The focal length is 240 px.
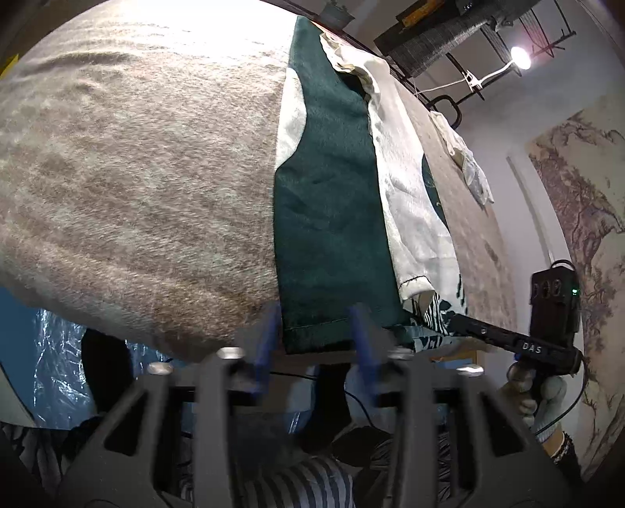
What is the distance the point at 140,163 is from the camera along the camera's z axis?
0.106 m

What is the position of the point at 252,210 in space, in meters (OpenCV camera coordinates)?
(-0.036, -0.022, 0.138)

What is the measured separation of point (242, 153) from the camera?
0.147m

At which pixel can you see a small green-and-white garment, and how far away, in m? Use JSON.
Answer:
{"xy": [332, 218], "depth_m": 0.165}

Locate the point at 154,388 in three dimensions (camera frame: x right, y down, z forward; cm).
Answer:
(-5.0, 4.4, 5.3)

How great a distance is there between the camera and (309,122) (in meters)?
0.194

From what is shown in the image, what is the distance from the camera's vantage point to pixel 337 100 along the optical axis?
233mm

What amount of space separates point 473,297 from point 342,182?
251 mm

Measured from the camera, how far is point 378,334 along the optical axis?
8.9 cm

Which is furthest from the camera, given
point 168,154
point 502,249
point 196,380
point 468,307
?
point 502,249

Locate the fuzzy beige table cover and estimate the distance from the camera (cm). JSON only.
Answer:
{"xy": [136, 176], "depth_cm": 10.3}

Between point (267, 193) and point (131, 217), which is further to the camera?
point (267, 193)

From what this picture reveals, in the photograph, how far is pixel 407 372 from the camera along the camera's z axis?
65 mm

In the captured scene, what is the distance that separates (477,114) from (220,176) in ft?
6.150

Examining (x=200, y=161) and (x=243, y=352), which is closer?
(x=243, y=352)

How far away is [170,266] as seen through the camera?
0.102 meters

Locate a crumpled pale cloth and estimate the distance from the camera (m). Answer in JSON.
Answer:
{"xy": [468, 164], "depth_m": 0.461}

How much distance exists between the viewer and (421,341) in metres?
0.177

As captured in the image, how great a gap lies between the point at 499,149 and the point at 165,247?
165.6 cm

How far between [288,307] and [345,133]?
0.176 m
